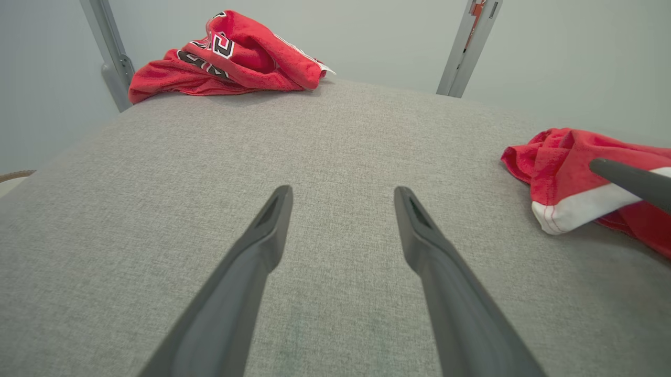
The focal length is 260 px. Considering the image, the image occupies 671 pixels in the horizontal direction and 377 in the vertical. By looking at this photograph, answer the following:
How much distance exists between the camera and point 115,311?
0.478ft

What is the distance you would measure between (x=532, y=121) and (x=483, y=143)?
150 mm

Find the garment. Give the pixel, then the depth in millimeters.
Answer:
(566,157), 197 millimeters

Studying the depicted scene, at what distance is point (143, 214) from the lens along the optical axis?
0.192 meters

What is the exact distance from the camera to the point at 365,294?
0.165 meters

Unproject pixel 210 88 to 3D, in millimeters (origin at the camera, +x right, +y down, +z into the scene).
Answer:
(-166, -121, 339)

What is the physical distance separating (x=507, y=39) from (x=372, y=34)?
1.087ft

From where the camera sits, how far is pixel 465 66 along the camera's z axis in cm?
67.3

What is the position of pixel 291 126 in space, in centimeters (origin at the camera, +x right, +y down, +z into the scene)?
(-5.0, -6.0, 29.1)

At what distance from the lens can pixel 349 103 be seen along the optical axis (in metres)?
0.350

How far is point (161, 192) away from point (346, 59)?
632 mm

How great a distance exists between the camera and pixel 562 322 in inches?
6.33

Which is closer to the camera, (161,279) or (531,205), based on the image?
(161,279)

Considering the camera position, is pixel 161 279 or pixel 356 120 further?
pixel 356 120

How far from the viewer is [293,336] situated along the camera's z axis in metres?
0.147

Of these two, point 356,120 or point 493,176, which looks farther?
point 356,120

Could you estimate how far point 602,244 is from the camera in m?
0.205

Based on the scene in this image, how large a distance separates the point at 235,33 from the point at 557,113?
847 millimetres
